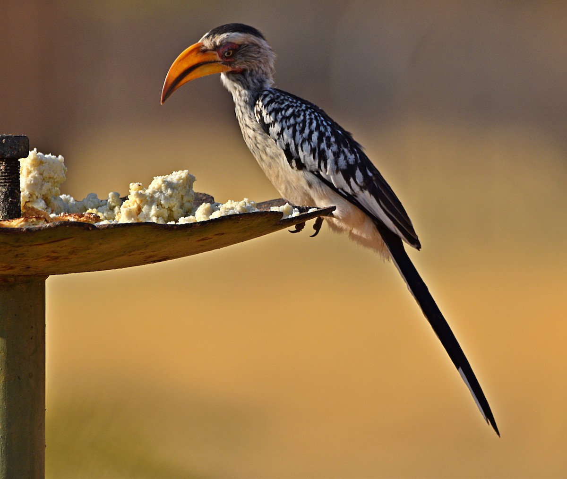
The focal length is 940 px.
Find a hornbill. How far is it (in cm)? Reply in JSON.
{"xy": [314, 162], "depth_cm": 77.8}
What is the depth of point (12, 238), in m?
0.451
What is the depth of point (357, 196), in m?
0.772
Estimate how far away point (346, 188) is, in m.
0.773
